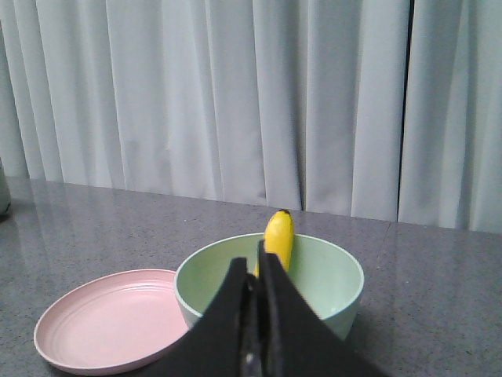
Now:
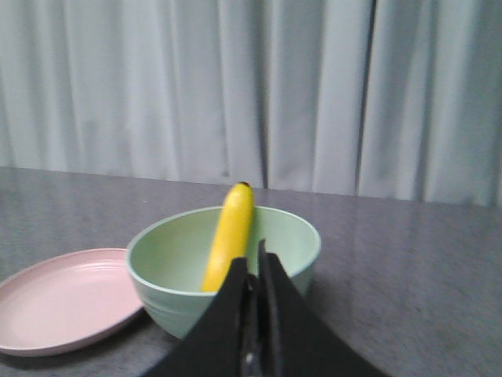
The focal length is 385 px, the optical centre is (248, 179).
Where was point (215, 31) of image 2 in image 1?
[257, 57]
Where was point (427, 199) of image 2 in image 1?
[471, 228]
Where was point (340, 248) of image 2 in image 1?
[383, 279]
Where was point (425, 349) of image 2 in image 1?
out of view
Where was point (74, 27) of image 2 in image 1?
[124, 53]
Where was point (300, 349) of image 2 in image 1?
on the gripper
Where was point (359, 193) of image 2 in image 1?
[400, 219]
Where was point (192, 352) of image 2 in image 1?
on the gripper
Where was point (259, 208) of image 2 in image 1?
[299, 236]
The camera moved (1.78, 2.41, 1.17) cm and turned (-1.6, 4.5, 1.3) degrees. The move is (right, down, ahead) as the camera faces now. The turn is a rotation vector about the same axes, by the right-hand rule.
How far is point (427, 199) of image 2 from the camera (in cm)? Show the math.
In image 1: (471, 228)
Lens distortion: small
Without the rotation = (471, 228) rotated by (1.6, -4.5, -1.3) degrees = (433, 211)
Parallax in y = 211 − 199 = 12 px
Pixels from centre = 211 − 179 = 32 px
Depth = (focal length × move down − pixels from centre × move ahead) ÷ parallax = (385 × 2.41 − 32 × 1.17) ÷ 12 = (927.85 − 37.44) ÷ 12 = 890.41 ÷ 12 = 74.2 cm
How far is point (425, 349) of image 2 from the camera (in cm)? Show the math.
In image 1: out of view, so can't triangulate
Depth ≈ 37.9 cm
